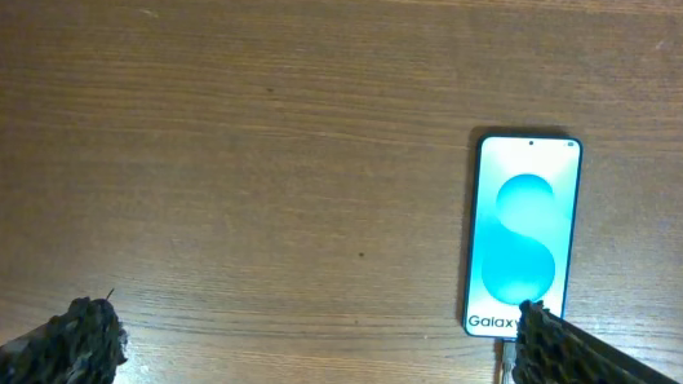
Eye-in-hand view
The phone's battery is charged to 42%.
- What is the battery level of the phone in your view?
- It's at 42%.
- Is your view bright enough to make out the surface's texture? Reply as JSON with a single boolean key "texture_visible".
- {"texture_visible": true}
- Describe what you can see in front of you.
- I'm looking down at a brown wood-grain surface that is mostly empty. A phone with a glowing pale screen and a blue design lies on the right side. Dark gripper fingers show at the bottom left and bottom right corners.
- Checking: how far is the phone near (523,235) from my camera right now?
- 32.6cm
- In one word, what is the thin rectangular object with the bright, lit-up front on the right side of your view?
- Phone
